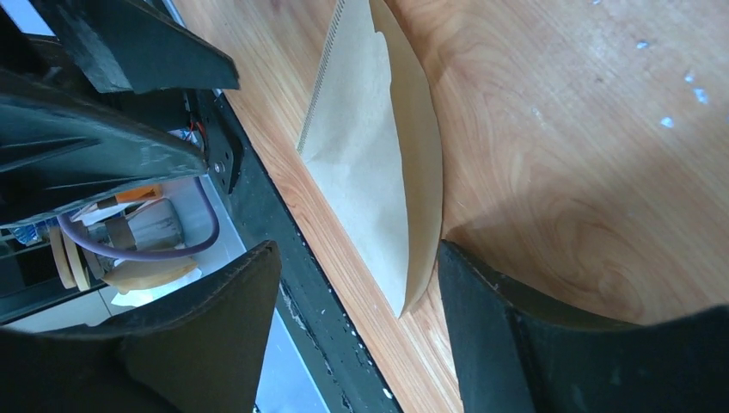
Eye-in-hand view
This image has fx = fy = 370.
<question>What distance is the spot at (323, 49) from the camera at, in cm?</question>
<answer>In this image, the depth of the spot at (323, 49) is roughly 17.6 cm.</answer>
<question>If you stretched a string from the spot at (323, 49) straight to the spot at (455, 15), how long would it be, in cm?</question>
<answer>The real-world distance between the spot at (323, 49) and the spot at (455, 15) is approximately 7.8 cm.</answer>
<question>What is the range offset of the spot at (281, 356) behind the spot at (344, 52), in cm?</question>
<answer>The range offset of the spot at (281, 356) beyond the spot at (344, 52) is 23.4 cm.</answer>
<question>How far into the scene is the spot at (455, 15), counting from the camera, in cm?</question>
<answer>The spot at (455, 15) sits 11.5 cm from the camera.</answer>
